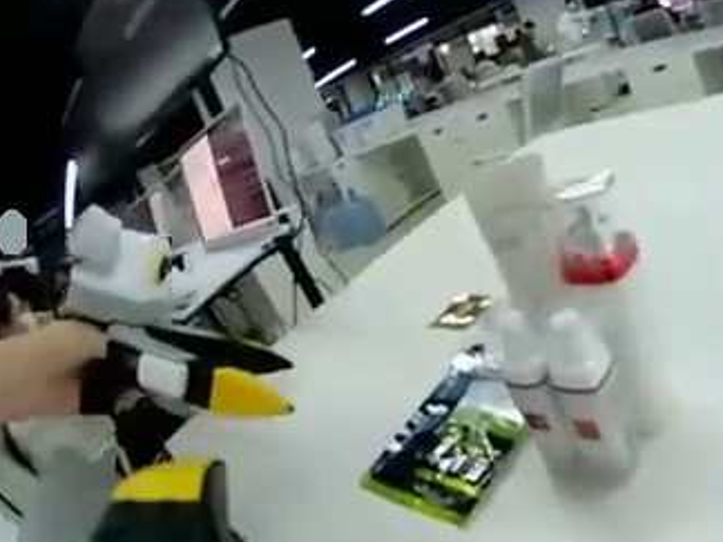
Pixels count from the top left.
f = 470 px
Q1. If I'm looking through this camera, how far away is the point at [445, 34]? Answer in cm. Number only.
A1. 497.4

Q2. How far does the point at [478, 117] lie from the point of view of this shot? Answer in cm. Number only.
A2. 267.7

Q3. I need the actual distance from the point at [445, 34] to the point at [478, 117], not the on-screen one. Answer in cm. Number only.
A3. 295.4

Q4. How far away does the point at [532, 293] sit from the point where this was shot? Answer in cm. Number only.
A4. 26.4

